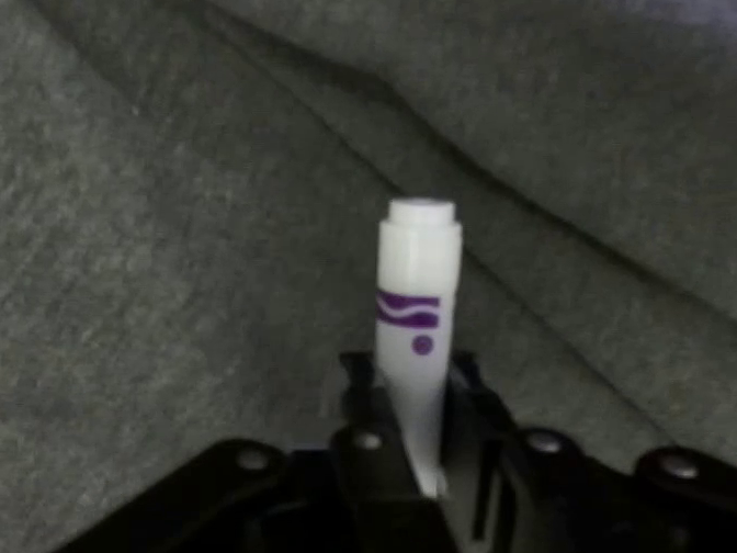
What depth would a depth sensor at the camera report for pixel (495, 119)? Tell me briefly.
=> The camera depth at pixel (495, 119) is 16.6 cm.
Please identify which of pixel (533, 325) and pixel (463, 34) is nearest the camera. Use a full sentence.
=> Of pixel (533, 325) and pixel (463, 34), the camera is closer to pixel (463, 34).
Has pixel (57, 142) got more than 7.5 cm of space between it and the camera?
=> Yes.
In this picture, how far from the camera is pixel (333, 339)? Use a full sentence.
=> In this image, the depth of pixel (333, 339) is roughly 19.3 cm.
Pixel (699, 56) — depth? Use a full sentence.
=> Relative to the camera, pixel (699, 56) sits at a depth of 16.2 cm.
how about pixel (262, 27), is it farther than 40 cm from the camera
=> No.
